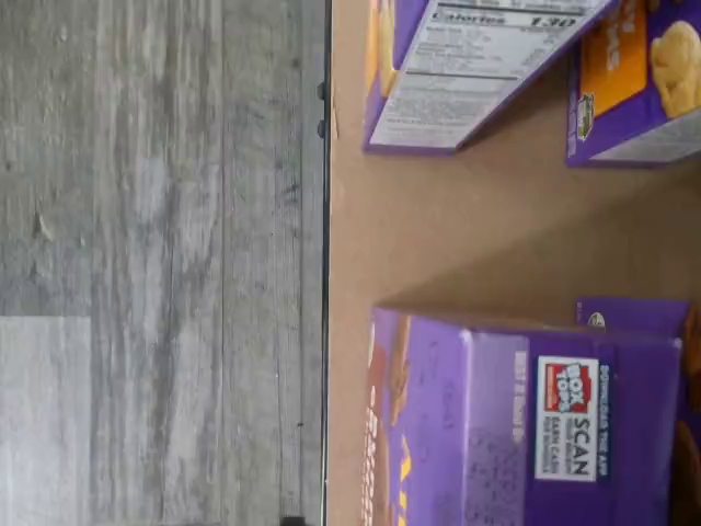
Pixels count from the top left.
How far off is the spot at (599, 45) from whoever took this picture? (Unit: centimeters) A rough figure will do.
30 centimeters

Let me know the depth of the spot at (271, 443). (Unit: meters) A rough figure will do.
0.40 meters

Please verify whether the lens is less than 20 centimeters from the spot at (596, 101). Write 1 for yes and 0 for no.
0

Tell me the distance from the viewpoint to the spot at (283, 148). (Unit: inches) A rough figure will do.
16 inches

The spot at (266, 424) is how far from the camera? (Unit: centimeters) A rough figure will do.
40 centimeters

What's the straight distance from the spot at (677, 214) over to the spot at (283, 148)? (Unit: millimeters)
224 millimeters

